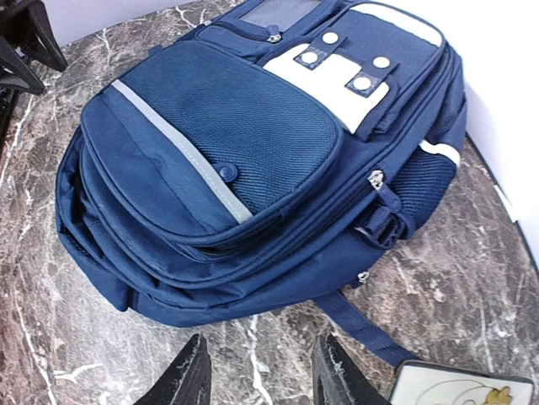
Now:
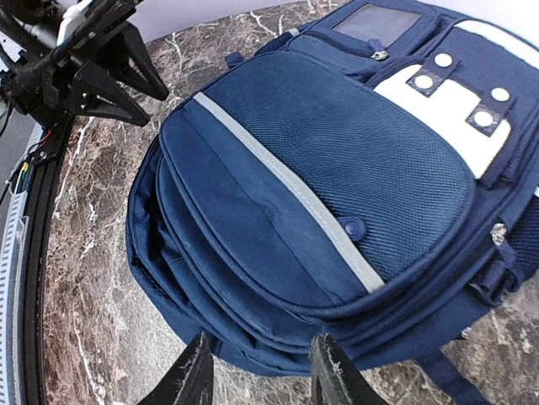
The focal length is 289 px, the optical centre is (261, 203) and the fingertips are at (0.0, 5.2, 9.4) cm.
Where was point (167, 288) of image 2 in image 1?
[87, 246]
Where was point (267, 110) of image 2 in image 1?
[168, 89]
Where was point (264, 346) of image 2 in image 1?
[164, 285]
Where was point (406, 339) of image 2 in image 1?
[294, 278]
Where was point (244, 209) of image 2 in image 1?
[139, 163]
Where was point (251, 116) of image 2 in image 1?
[154, 94]
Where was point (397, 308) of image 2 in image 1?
[276, 244]
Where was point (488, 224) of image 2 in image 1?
[366, 171]
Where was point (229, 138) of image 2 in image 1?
[134, 112]
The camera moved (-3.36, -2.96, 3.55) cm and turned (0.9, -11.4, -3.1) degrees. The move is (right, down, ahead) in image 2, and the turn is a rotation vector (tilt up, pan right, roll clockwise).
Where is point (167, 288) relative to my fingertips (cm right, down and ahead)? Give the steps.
Same point in image 1: (87, 246)
Lens distortion: large, but it has little effect on this depth
Without the rotation = (87, 246) rotated by (-0.9, 11.4, 3.1) degrees = (156, 239)
Shift in y = 239 - 288 = -49 px
Pixels from centre = 239 - 203 = 36 px
Depth = (focal length * move down - pixels from centre * move ahead) / shift = (289 * (-2.96) - 36 * 3.55) / (-49) = (-855.44 - 127.8) / (-49) = -983.24 / (-49) = 20.1 cm
Right of the camera ≈ -7.0 cm
Down from the camera ≈ 6.3 cm
Offset = (right, down, depth) - fingertips = (-7.0, 6.3, 20.1) - (0.0, 5.2, 9.4) = (-7.0, 1.1, 10.7) cm
Between the fingers? no
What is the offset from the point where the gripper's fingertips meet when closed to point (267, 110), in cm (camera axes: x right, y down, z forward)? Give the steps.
Same point in image 1: (168, 89)
Lens distortion: too large to triangulate
Estimated depth ≈ 21.1 cm
Right of the camera ≈ 0.4 cm
Down from the camera ≈ -7.0 cm
Offset = (right, down, depth) - fingertips = (0.4, -7.0, 21.1) - (0.0, 5.2, 9.4) = (0.4, -12.2, 11.7) cm
Between the fingers? no
